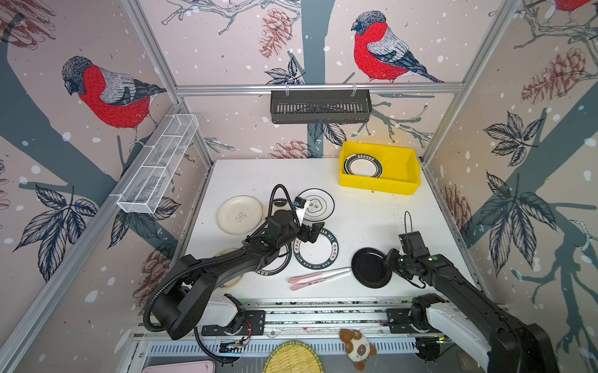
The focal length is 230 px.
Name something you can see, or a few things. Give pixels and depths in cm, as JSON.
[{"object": "white plate green red rim", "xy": [362, 165], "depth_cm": 120.6}, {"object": "yellow plastic bin", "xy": [401, 174], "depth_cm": 117.5}, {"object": "pink white utensil", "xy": [291, 280], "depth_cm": 82.0}, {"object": "plate green rim", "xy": [276, 265], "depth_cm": 86.1}, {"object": "white wire mesh basket", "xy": [154, 165], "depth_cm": 79.0}, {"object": "plate green rim red text", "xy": [319, 254], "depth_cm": 89.2}]
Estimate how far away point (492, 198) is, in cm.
81.5
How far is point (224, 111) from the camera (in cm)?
107.7
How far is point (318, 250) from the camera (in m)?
0.91
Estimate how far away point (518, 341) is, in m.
0.44
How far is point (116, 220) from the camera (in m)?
0.69
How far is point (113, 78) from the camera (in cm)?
68.8
